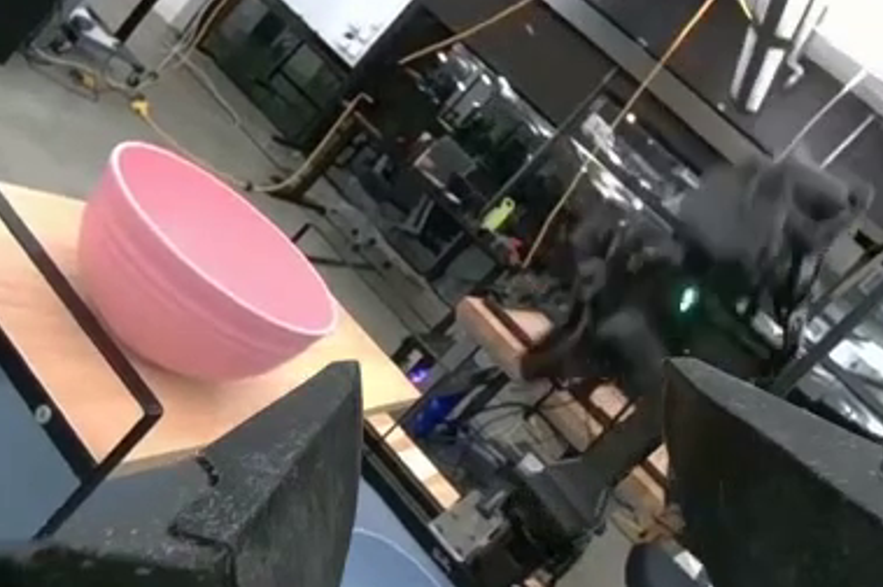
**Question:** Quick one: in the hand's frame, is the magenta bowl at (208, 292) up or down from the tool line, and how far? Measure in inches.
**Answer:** The gripper should go 2.9 in down.

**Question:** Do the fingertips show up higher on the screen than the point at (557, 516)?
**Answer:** Yes.

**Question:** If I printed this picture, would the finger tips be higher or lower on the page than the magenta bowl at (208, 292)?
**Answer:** In the picture, the finger tips appear lower than the magenta bowl at (208, 292).

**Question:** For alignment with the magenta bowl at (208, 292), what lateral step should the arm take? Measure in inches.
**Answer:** From here, 4.7 in left.

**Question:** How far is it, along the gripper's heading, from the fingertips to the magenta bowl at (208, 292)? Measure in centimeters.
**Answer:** Estimated 22.1 cm.

